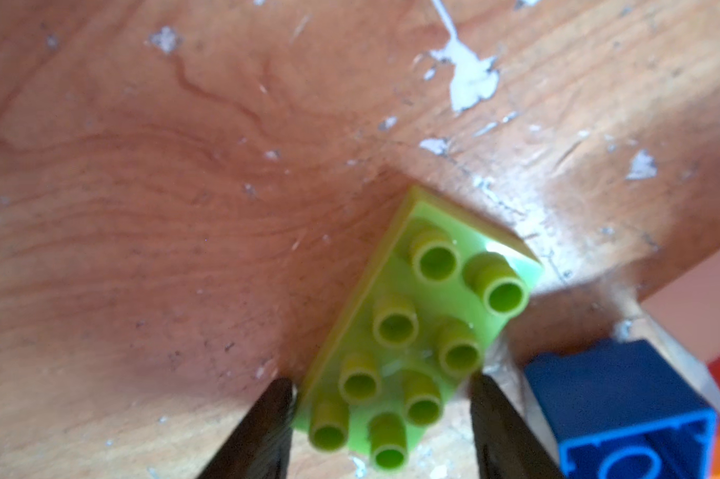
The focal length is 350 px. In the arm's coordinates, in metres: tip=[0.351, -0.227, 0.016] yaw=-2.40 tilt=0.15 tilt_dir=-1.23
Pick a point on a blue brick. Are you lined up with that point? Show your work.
Blue brick: at (634, 425)
Going straight down, the gripper lands at: (379, 392)
Error right in the picture ≈ 0.052 m
Error up in the picture ≈ 0.012 m (measured in the arm's xy plane; from this camera angle, the point appears below the landing spot)
Picture right, in the arm's axes = (cos(yaw), sin(yaw)) = (cos(-2.40), sin(-2.40)) = (-0.737, -0.675)
Picture up, in the arm's axes = (-sin(yaw), cos(yaw)) = (0.675, -0.737)
Move = error right × picture right + error up × picture up = 0.052 × (-0.737, -0.675) + 0.012 × (0.675, -0.737) = (-0.030, -0.044) m
Goal = tip + move = (0.351, -0.227) + (-0.030, -0.044) = (0.321, -0.271) m
Length of the move = √((-0.030)² + (-0.044)²) = 0.053 m
Lined up (within 0.02 m)? 0.053 ≥ 0.02, so no
